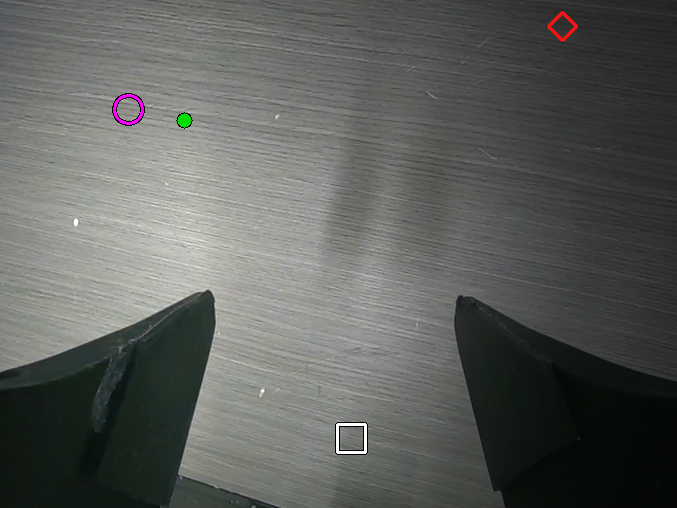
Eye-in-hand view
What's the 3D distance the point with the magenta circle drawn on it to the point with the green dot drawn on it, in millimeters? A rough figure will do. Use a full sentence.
The vector from the point with the magenta circle drawn on it to the point with the green dot drawn on it has a length of 41 millimeters.
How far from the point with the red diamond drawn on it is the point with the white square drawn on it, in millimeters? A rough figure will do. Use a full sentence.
A straight line from the point with the white square drawn on it to the point with the red diamond drawn on it would be 289 millimeters long.
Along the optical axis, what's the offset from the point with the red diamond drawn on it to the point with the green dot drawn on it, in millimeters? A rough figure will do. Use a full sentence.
The offset in depth of the point with the green dot drawn on it relative to the point with the red diamond drawn on it is 49 millimeters.
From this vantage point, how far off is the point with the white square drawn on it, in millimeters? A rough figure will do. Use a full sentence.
The point with the white square drawn on it appears at a camera distance of 298 millimeters.
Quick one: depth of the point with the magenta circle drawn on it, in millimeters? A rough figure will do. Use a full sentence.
The point with the magenta circle drawn on it is at a depth of 275 millimeters.
